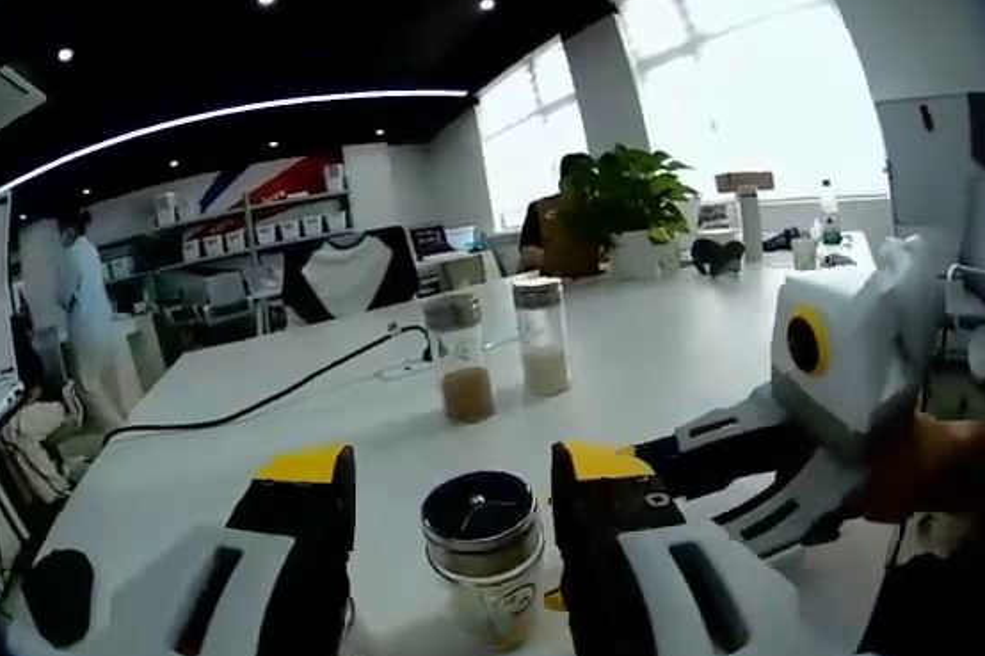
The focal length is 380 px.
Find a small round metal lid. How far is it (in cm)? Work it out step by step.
Pixel: (450, 312)
Opposite edges: (424, 312), (480, 312)
Size in pixels = 480 - 424 = 56 px
True size ≈ 5.4 cm
Depth = focal length · true size / size in pixels = 380 · 5.4 / 56 = 36.6 cm
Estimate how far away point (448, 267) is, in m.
3.707
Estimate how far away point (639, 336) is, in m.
0.504
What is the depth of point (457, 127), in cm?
474.0
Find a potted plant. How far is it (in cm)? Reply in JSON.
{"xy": [624, 196], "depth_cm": 88.9}
